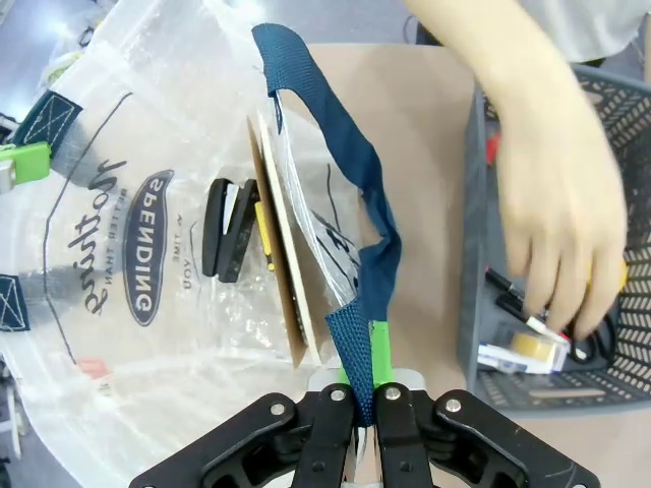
Judging by eye, the point at (520,110) is 187 mm from the camera.
From the camera's viewpoint, the closer of the white tape dispenser located at (524,350) and the dark grey basket located at (484,245) is the dark grey basket.
The depth at the point at (517,384) is 313 mm.
Ranking the point at (567,98) and the point at (592,357) by depth, the farther comes out as the point at (592,357).
